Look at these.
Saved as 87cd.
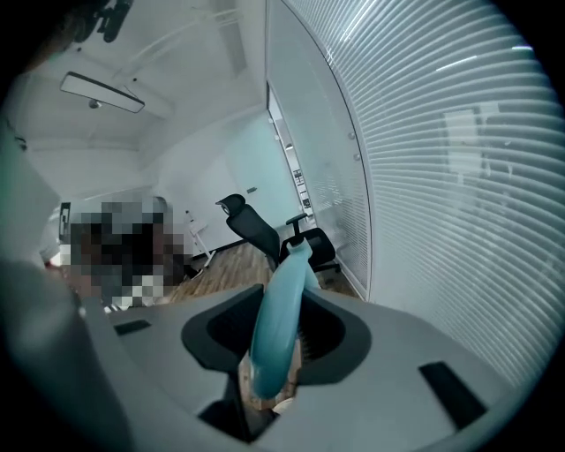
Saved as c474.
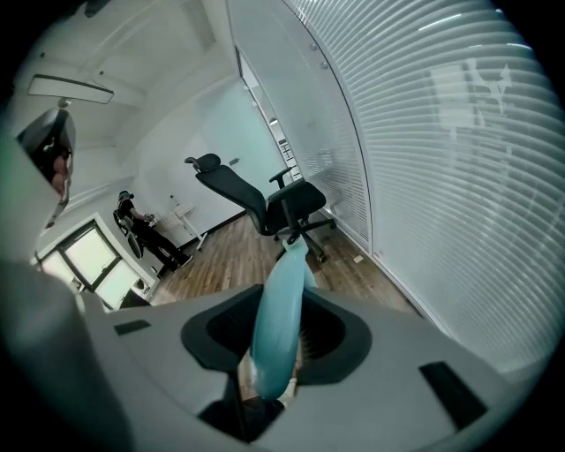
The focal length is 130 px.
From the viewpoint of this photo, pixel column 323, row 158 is 89.6 centimetres away.
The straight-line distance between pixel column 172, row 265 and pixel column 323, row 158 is 295.7 centimetres.
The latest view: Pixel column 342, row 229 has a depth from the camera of 117.0 centimetres.
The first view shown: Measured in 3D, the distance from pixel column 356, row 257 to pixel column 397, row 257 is 46.5 centimetres.
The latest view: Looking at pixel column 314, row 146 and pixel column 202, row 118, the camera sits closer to pixel column 314, row 146.
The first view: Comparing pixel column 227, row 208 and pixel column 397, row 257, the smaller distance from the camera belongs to pixel column 397, row 257.
